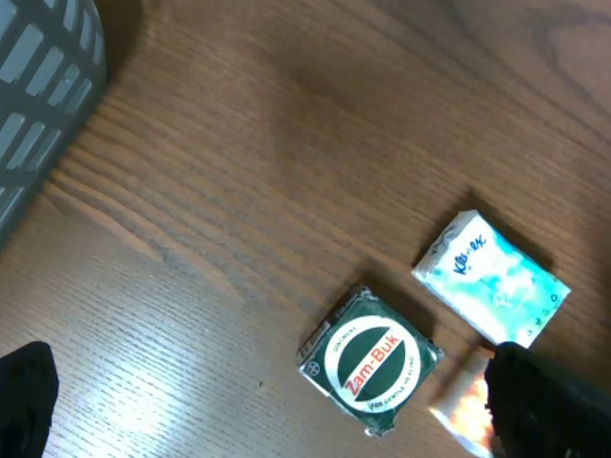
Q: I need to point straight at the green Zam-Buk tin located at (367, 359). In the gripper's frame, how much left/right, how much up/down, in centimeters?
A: right by 5.8 centimeters, then down by 12.0 centimeters
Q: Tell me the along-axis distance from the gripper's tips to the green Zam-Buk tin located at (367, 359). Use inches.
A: 4.9 inches
